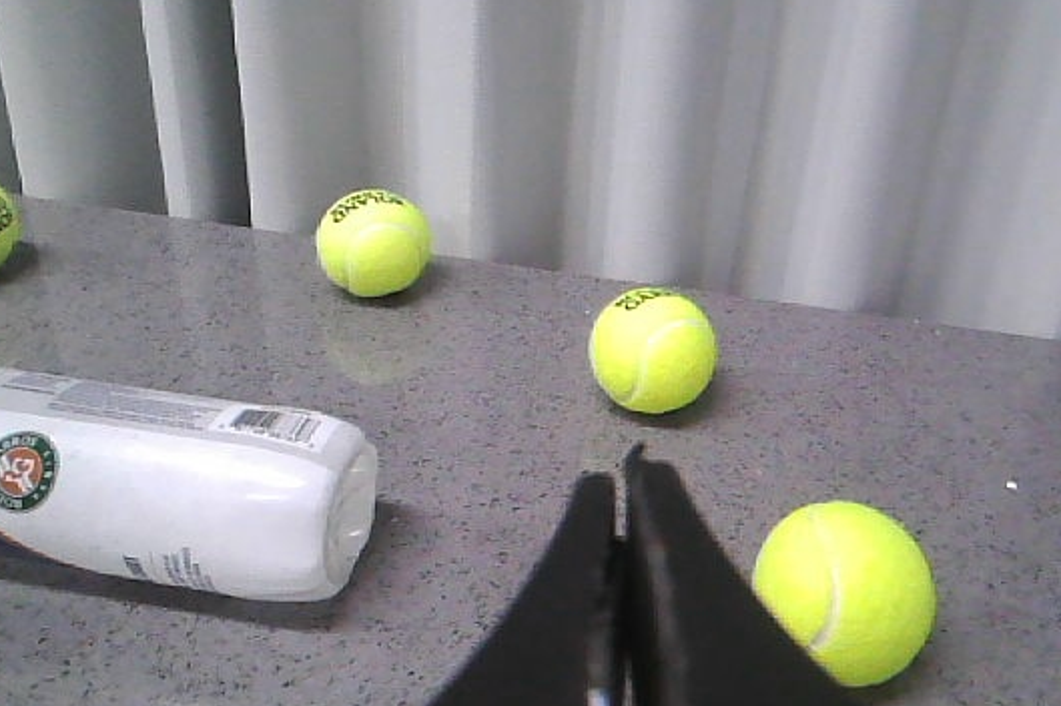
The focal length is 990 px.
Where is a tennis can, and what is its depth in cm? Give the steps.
Location: (165, 498)
Endpoints: (154, 582), (181, 394)
Size in pixels = sqrt((181 - 154)**2 + (582 - 394)**2) = 190 px
True size ~ 7.1 cm
Distance from the camera = focal length * true size / size in pixels = 990 * 7.1 / 190 = 37.0 cm
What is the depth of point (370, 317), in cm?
60.3
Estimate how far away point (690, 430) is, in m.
0.52
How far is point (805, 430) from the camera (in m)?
0.53
